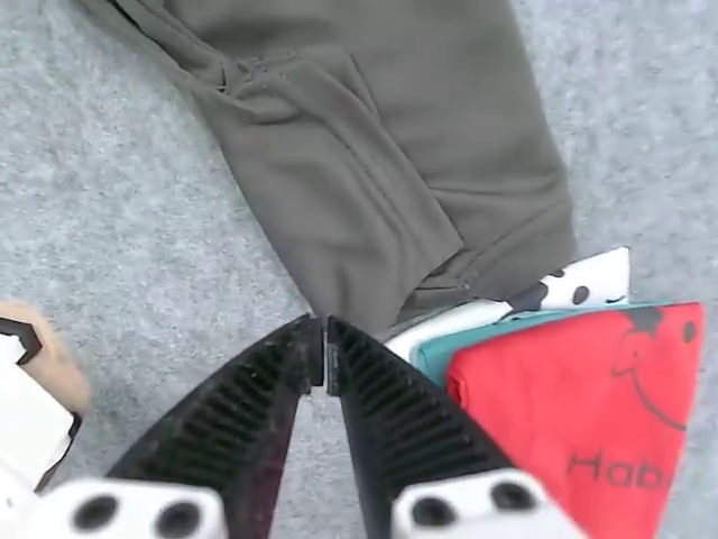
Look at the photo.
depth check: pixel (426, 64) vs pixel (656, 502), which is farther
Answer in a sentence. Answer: Of pixel (426, 64) and pixel (656, 502), the one farther from the camera is pixel (656, 502).
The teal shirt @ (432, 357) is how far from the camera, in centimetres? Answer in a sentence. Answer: Seen from the camera, the teal shirt @ (432, 357) lies at a depth of 23.8 centimetres.
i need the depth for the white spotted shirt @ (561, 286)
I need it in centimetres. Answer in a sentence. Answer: The camera's distance to the white spotted shirt @ (561, 286) comes out to 25.2 centimetres.
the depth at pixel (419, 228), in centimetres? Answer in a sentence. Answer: Relative to the camera, pixel (419, 228) sits at a depth of 24.7 centimetres.
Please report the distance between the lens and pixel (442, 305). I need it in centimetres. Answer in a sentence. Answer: The z-distance from the camera to pixel (442, 305) is 26.4 centimetres.
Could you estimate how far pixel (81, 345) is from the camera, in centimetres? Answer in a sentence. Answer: From the lens, pixel (81, 345) is about 24.7 centimetres away.
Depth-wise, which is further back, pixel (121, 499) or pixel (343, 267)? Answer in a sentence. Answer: Of pixel (121, 499) and pixel (343, 267), the one with the larger depth is pixel (343, 267).
